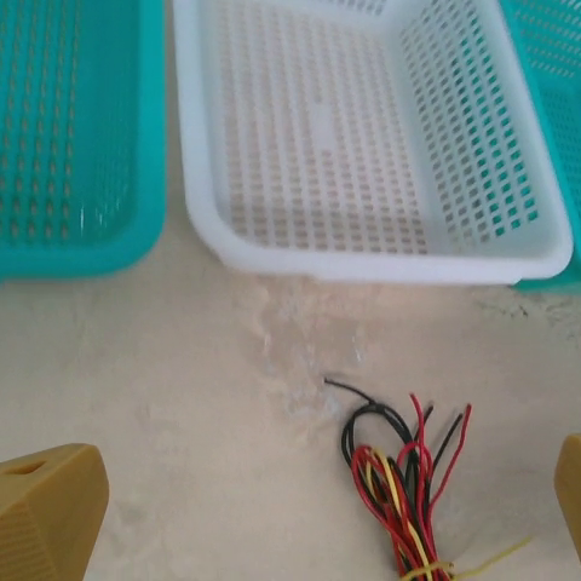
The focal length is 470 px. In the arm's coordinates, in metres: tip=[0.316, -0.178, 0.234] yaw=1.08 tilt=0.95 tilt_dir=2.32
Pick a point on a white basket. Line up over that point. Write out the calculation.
White basket: at (375, 260)
Spot straight below the gripper: (171, 482)
Offset right in the image ≈ 0.076 m
Offset up in the image ≈ 0.109 m
Image right, in the arm's axes = (cos(yaw), sin(yaw)) = (cos(1.08), sin(1.08)) = (0.471, 0.882)
Image up, in the arm's axes = (-sin(yaw), cos(yaw)) = (-0.882, 0.471)
Move = offset right * image right + offset up * image up = 0.076 * (0.471, 0.882) + 0.109 * (-0.882, 0.471) = (-0.060, 0.118) m
New position = tip + move = (0.316, -0.178) + (-0.060, 0.118) = (0.256, -0.060) m
Length of the move = sqrt((-0.060)^2 + 0.118^2) = 0.132 m
Lined up before moving (within 0.02 m)? 0.132 >= 0.02, so no
